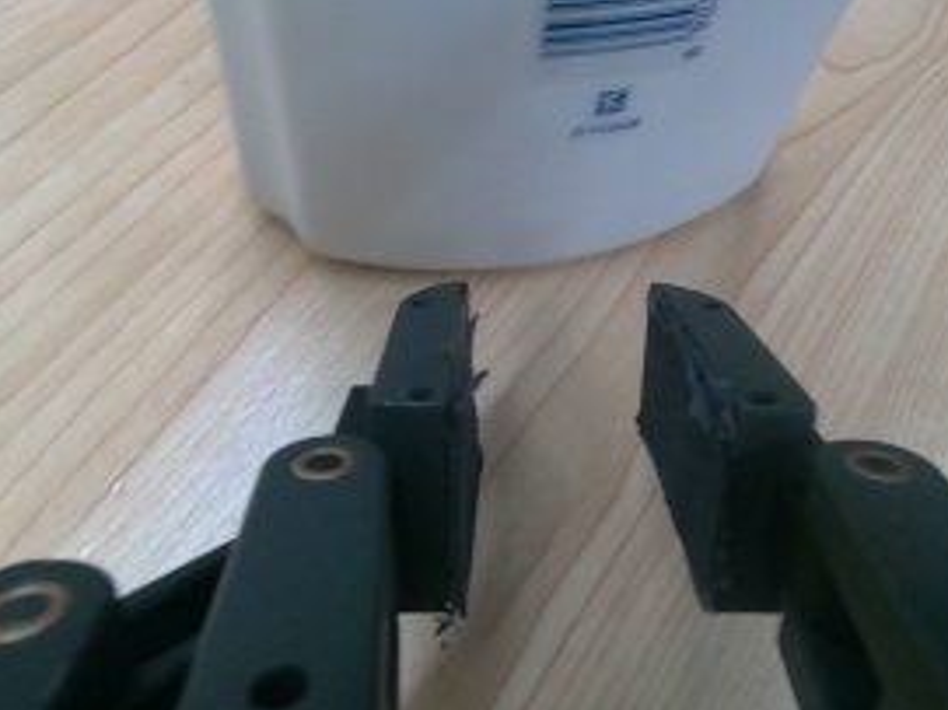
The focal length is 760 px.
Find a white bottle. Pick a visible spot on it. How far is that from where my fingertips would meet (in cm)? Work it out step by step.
Where the fingertips would meet: at (578, 374), depth: about 11.2 cm
White bottle: at (512, 99), depth: about 10.2 cm
Ahead = object depth - fingertip depth = 10.2 - 11.2 = -1.0 cm
Right of the fingertips: about -1.0 cm
Down from the fingertips: about -3.7 cm
Distance = sqrt(ahead^2 + right^2 + down^2) = sqrt((-1.0)^2 + (-1.0)^2 + (-3.7)^2) = 4.0 cm
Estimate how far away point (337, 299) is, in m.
0.136
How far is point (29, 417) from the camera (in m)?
0.123
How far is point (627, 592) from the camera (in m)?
0.119
